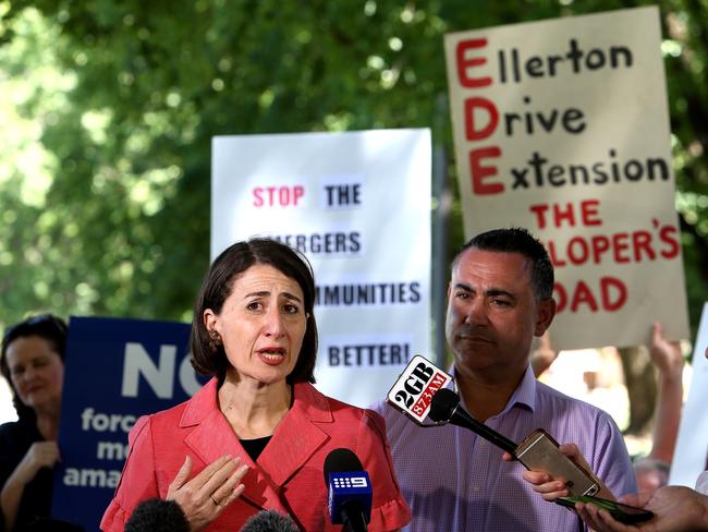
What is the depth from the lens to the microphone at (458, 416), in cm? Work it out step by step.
Opposite edges: (430, 408), (517, 445)
Actual span parallel to the image plane ≈ 23.3 cm
Span in the image = √((517 - 430)² + (445 - 408)²) = 95 px
Focal length ≈ 1500 px
Depth = focal length · actual span / span in the image = 1500 · 23.3 / 95 = 367.9 cm
